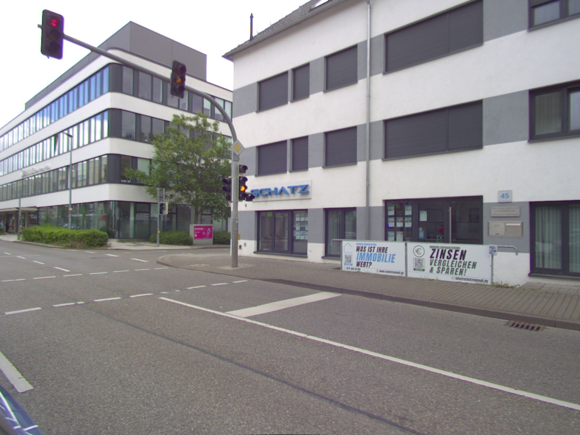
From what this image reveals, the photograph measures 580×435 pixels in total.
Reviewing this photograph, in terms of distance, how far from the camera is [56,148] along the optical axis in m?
41.0

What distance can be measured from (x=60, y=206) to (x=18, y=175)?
17.4 metres

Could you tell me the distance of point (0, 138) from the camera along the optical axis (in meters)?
55.2

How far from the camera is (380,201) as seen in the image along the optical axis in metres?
11.7

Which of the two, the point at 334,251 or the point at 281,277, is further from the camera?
the point at 334,251

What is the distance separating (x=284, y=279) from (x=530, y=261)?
20.8ft

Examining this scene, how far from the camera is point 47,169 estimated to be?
39536 mm

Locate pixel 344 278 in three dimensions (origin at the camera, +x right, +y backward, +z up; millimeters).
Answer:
(1579, -10471, -1731)

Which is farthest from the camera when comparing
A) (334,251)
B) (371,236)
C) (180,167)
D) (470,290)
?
(180,167)

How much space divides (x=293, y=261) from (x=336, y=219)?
237cm

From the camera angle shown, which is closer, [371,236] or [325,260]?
[371,236]

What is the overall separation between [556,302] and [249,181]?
11508 millimetres

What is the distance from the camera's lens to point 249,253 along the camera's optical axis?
1574cm

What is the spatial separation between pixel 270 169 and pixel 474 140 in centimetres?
794

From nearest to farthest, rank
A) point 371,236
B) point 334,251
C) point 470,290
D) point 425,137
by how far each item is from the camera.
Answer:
point 470,290
point 425,137
point 371,236
point 334,251

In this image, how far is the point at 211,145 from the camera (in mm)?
33119

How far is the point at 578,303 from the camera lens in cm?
705

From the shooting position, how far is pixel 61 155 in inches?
1485

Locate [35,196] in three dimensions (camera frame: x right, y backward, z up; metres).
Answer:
(-30.31, -42.96, 2.43)

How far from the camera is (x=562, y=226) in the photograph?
8695mm

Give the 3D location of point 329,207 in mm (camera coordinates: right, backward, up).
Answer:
(1420, -12968, 329)

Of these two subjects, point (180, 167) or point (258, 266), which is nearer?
point (258, 266)

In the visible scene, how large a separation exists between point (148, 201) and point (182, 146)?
6539 millimetres
